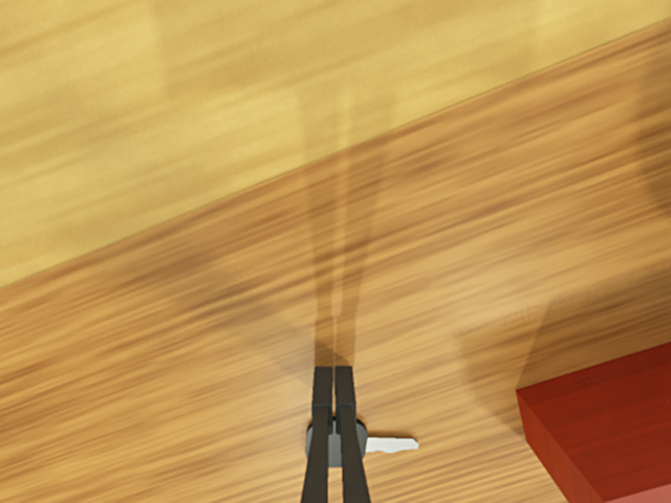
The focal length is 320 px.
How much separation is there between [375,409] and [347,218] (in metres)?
0.088

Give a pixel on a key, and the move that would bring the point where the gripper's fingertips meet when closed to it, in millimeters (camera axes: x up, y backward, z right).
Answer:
[366,443], offset (-33, -10, 15)

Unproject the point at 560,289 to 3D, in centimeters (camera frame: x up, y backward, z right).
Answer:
(-1.5, -12.7, 9.0)

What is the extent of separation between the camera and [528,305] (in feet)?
0.422

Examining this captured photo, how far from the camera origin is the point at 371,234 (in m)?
0.116

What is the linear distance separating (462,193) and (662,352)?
11.4 cm

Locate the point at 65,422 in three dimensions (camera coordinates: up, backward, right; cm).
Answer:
(-7.4, -13.7, -11.6)

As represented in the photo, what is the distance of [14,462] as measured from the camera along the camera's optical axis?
14.3 cm

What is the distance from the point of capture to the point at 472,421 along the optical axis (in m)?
0.147

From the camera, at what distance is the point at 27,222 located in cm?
11.0

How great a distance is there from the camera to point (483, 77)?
102mm

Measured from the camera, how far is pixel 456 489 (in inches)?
6.33

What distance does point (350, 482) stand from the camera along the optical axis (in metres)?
0.085
